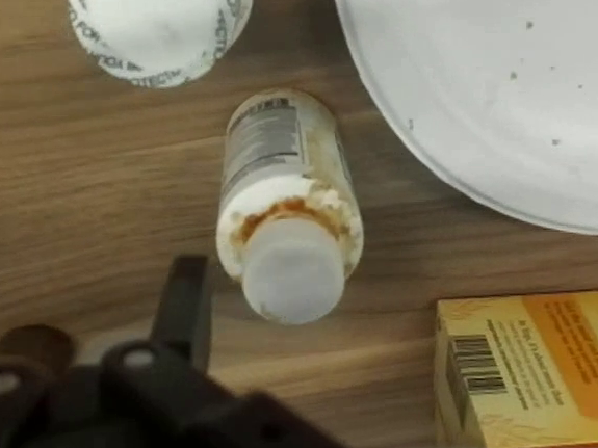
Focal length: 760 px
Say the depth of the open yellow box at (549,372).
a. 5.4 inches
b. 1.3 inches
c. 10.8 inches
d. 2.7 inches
c. 10.8 inches

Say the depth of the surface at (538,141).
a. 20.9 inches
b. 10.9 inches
b. 10.9 inches

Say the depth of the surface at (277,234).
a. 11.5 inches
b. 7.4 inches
b. 7.4 inches

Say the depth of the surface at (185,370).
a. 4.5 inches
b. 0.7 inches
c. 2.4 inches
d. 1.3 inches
a. 4.5 inches

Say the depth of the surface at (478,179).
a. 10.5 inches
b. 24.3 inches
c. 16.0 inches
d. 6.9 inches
a. 10.5 inches

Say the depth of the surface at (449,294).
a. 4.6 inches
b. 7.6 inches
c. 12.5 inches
c. 12.5 inches

